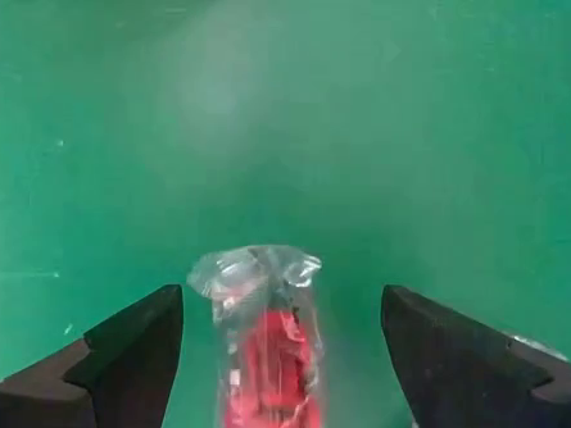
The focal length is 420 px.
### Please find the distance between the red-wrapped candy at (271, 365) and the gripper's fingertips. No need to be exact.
roughly 2 centimetres

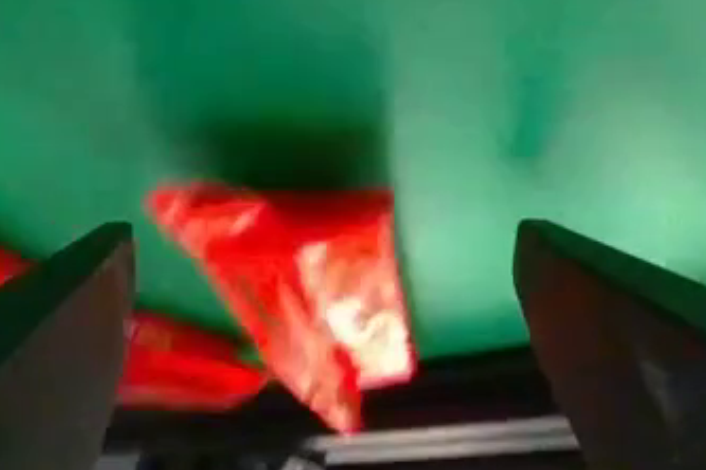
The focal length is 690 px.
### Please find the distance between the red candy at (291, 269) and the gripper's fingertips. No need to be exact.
roughly 1 centimetre

